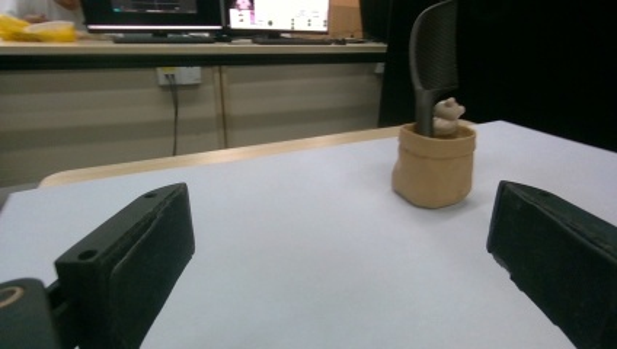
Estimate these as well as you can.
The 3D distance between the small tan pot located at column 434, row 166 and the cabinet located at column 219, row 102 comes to 1.29 metres.
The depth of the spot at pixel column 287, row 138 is 1.70 metres.
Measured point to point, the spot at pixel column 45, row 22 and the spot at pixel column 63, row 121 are 0.49 metres apart.
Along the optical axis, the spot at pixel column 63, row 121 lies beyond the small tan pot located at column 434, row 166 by 0.89 metres.
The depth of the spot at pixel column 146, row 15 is 1.46 metres.
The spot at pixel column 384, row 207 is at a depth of 0.33 metres.
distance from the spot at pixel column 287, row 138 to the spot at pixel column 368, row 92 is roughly 0.55 metres
